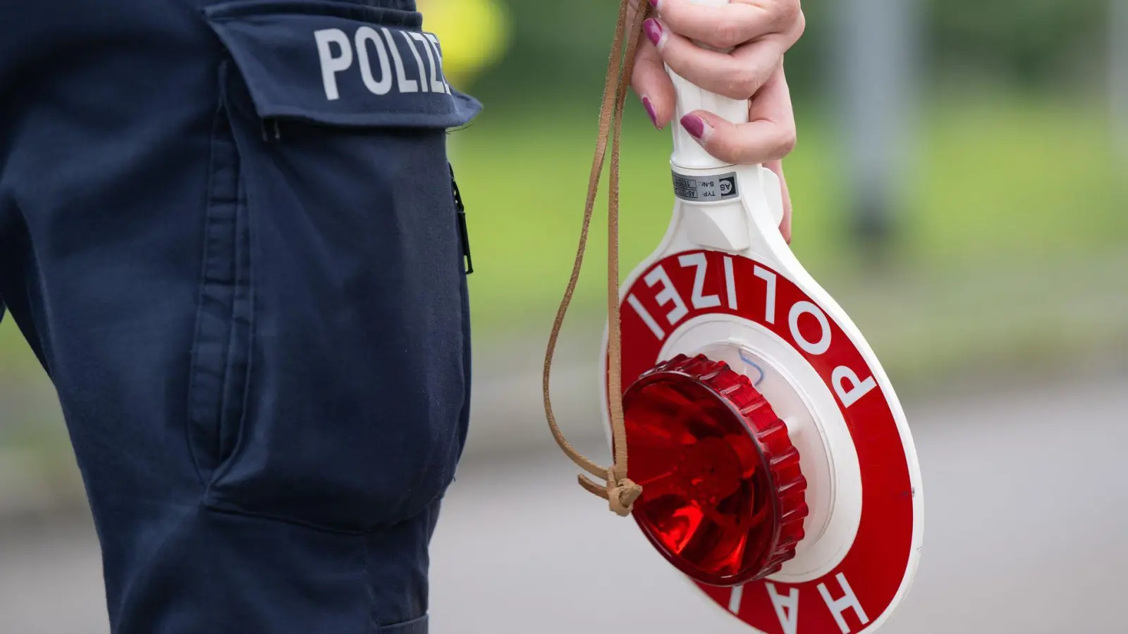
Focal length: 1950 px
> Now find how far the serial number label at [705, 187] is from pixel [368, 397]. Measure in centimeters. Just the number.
15.7
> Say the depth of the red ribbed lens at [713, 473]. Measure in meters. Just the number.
0.717
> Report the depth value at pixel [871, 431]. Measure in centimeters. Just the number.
68.8
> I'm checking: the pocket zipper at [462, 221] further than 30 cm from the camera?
Yep
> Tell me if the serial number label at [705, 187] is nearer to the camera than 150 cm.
Yep
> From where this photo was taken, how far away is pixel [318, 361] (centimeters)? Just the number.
63.2
